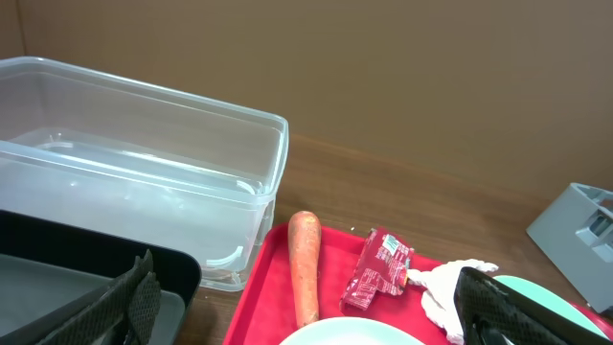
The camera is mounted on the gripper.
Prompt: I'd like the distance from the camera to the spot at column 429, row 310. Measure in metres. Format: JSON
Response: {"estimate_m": 0.305}

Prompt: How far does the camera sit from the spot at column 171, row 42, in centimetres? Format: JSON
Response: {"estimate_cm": 55.7}

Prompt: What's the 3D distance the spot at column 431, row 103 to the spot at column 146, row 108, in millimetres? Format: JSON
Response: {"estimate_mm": 478}

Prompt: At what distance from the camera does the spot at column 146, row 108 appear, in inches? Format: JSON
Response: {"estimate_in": 15.2}

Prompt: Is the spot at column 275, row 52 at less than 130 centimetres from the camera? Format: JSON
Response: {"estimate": true}

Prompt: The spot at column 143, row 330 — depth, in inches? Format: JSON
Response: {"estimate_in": 3.4}

